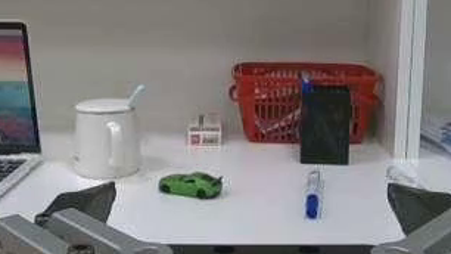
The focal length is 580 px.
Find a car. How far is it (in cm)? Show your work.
Location: (190, 185)
Endpoints: (158, 185), (223, 185)
Size in pixels = 223 - 158 = 65 px
Actual size ≈ 7.8 cm
Distance = focal length * actual size / size in pixels = 580 * 7.8 / 65 = 69.6 cm
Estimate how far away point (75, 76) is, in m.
1.054
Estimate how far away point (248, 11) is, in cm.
102.9
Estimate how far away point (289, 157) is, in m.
0.833
